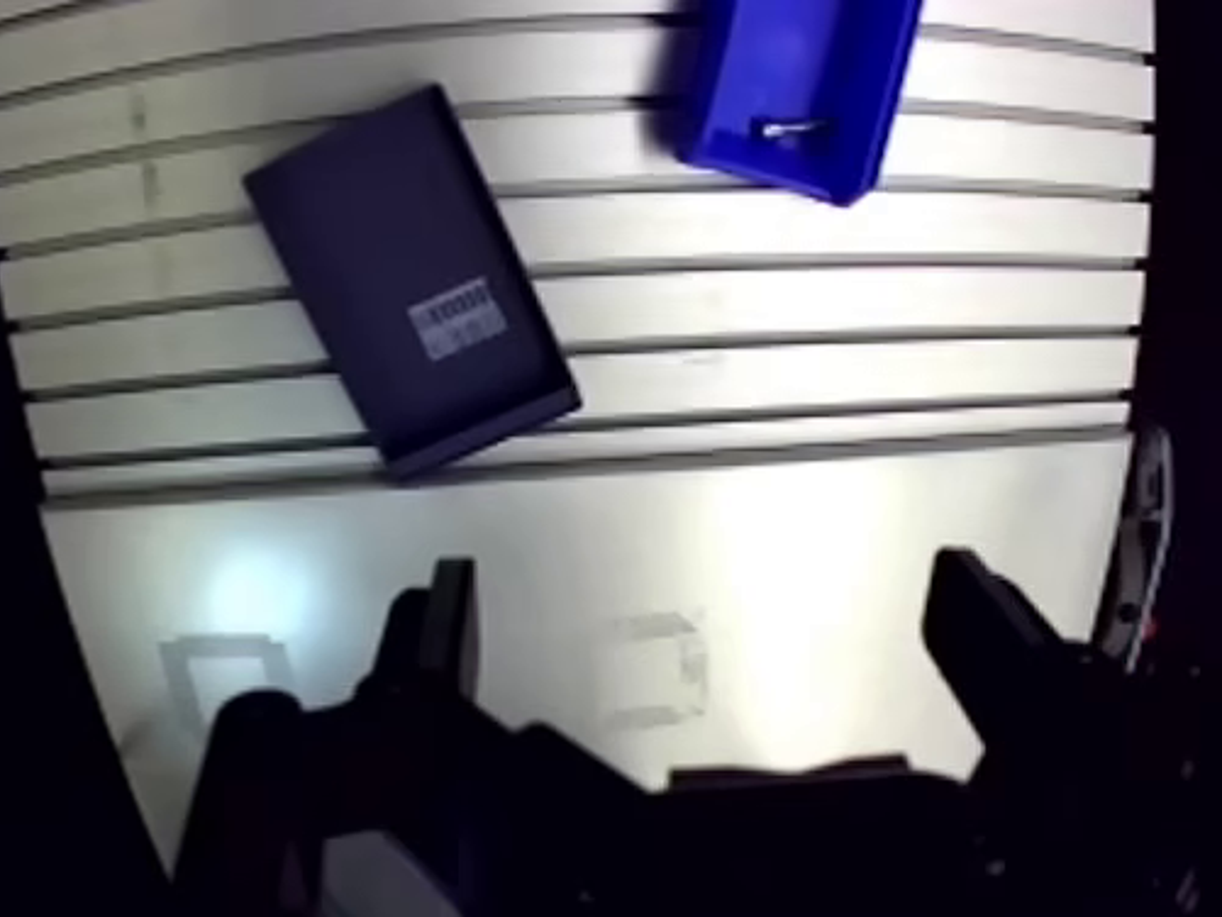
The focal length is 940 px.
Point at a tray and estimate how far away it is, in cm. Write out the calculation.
Position in the image: (369, 223)
Edge pixels: (314, 331), (510, 242)
Size in the image = sqrt((510 - 314)**2 + (331 - 242)**2) = 215 px
Actual size ~ 12.8 cm
Distance from the camera = focal length * actual size / size in the image = 940 * 12.8 / 215 = 56.0 cm
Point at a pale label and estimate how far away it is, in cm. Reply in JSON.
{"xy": [457, 320], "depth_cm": 55.9}
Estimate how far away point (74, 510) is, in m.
0.589
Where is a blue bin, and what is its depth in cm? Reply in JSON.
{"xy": [852, 59], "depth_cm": 49.6}
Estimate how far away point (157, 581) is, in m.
0.612
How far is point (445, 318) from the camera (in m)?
0.558
